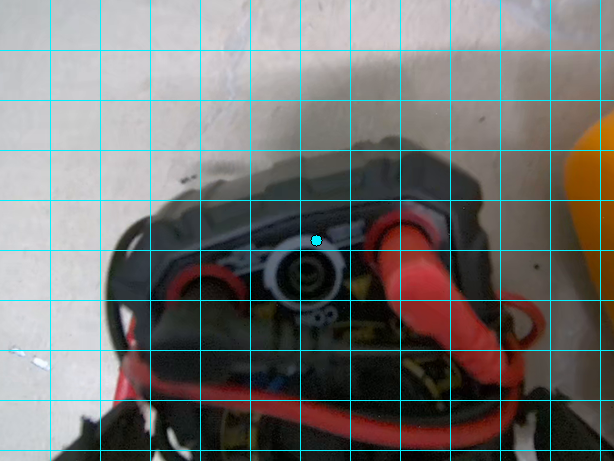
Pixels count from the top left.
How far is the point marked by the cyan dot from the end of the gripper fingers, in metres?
About 0.051 m.
